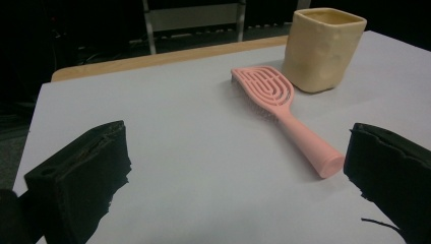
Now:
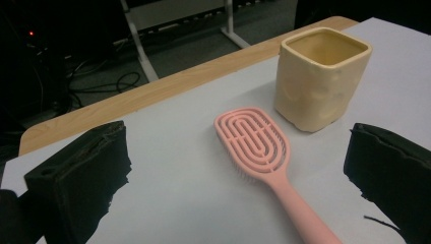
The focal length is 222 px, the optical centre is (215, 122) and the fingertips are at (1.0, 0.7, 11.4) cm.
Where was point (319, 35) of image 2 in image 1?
[325, 14]
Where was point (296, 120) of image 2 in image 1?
[299, 82]
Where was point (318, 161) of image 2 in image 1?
[316, 111]
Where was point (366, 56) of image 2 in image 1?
[361, 25]
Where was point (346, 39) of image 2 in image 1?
[345, 16]
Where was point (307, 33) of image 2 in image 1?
[316, 9]
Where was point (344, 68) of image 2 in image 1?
[343, 30]
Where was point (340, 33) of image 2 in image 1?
[341, 11]
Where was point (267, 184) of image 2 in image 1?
[273, 113]
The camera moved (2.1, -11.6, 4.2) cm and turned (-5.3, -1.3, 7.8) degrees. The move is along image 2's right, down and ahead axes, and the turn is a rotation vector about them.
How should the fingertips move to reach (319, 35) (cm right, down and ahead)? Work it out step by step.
In image 1: (325, 14)
Lens distortion: small
With the camera's turn undone = (325, 14) rotated by (5.3, 1.3, -7.8) degrees = (319, -30)
Disparity in y = -30 - 35 = -65 px
Pixels from centre = -30 - 122 = -152 px
Depth = (focal length * move down - pixels from centre * move ahead) / disparity = (222 * (-11.6) - (-152) * 4.2) / (-65) = (-2575.2 - (-638.4)) / (-65) = -1936.8 / (-65) = 29.8 cm
Right of the camera ≈ 14.1 cm
Down from the camera ≈ -11.8 cm
From the fingertips = (right, down, depth) - fingertips = (14.1, -11.8, 29.8) - (1.0, 0.7, 11.4) = (13.1, -12.5, 18.4) cm
If I closed now, would that point be between the fingertips? no
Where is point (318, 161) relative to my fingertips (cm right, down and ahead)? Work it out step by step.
In image 1: (316, 111)
Lens distortion: small
With the camera's turn undone = (316, 111) rotated by (5.3, 1.3, -7.8) degrees = (319, 76)
Disparity in y = 76 - 161 = -85 px
Pixels from centre = 76 - 122 = -46 px
Depth = (focal length * move down - pixels from centre * move ahead) / disparity = (222 * (-11.6) - (-46) * 4.2) / (-85) = (-2575.2 - (-193.2)) / (-85) = -2382 / (-85) = 28.0 cm
Right of the camera ≈ 13.2 cm
Down from the camera ≈ 5.0 cm
From the fingertips = (right, down, depth) - fingertips = (13.2, 5.0, 28.0) - (1.0, 0.7, 11.4) = (12.2, 4.3, 16.6) cm
If I closed now, would that point be between the fingertips? no
